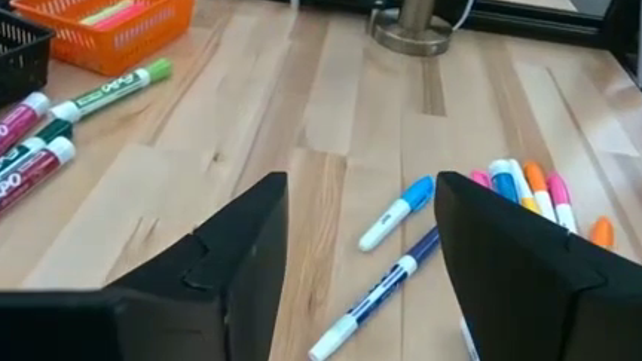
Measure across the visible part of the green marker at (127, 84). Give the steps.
Actual span ≈ 11.4 cm
Edge pixels: (57, 118), (170, 64)
Apparent span = √((170 - 57)² + (118 - 64)²) = 125 px
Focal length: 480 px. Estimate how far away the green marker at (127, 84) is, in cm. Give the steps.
Distance = focal length × actual span / apparent span = 480 × 11.4 / 125 = 43.8 cm
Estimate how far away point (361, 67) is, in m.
0.523
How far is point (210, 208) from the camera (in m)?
0.336
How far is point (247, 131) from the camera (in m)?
0.412
